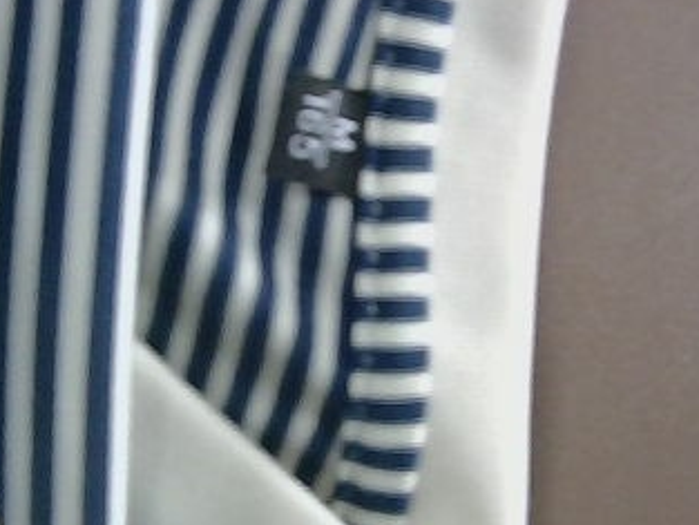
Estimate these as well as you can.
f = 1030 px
Q: What's the distance from my viewpoint to the small black size label at (x=327, y=132) in centimetres?
A: 13.4 cm
Q: Please report the distance between the lens and the spot at pixel (x=202, y=501). (in centimetres)
A: 12.9 cm
Q: How far away does the spot at pixel (x=380, y=378) sit from the point where this was shot in centimetres?
A: 13.7 cm
Q: Which is nearer to us in this shot, the spot at pixel (x=54, y=465) or the spot at pixel (x=492, y=273)?
A: the spot at pixel (x=54, y=465)
Q: For this image, determine the depth of the spot at pixel (x=675, y=90). (in centimetres)
A: 16.6 cm
Q: I'm wondering how far the small black size label at (x=327, y=132) is from the spot at pixel (x=206, y=374). (in centimetres)
A: 3.5 cm
Q: Give me the range from the camera to the spot at pixel (x=204, y=5). (in centimetres)
A: 13.3 cm
Q: How much distance separates the camera from the spot at pixel (x=206, y=374) in centimetres?
A: 13.5 cm
